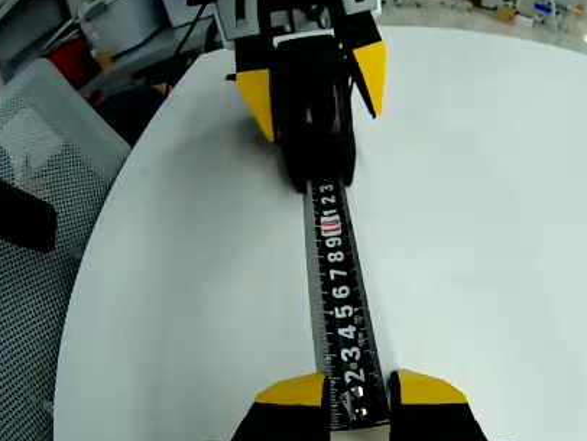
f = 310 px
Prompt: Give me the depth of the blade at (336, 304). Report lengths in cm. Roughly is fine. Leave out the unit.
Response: 14

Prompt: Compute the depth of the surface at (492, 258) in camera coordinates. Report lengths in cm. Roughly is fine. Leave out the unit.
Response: 14

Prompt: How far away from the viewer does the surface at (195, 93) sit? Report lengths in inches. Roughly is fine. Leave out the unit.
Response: 14

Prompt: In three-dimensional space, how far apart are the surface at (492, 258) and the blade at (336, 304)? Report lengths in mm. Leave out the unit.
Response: 92

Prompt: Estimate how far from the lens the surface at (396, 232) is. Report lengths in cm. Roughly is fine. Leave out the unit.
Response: 17

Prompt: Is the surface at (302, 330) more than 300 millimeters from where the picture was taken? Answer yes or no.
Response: no

